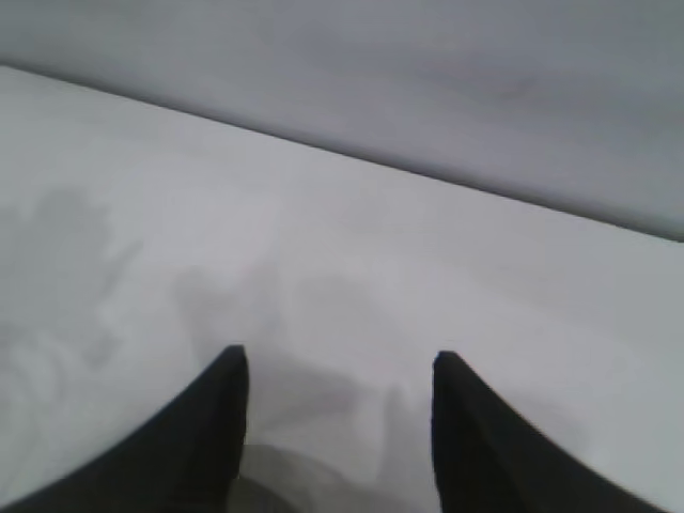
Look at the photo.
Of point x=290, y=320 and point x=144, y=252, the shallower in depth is point x=290, y=320.
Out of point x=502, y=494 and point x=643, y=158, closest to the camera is point x=502, y=494.
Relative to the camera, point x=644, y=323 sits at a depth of 33 centimeters.
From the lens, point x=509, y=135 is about 39 centimeters away.
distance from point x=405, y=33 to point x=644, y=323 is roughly 23 centimeters
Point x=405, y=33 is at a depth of 35 centimeters.
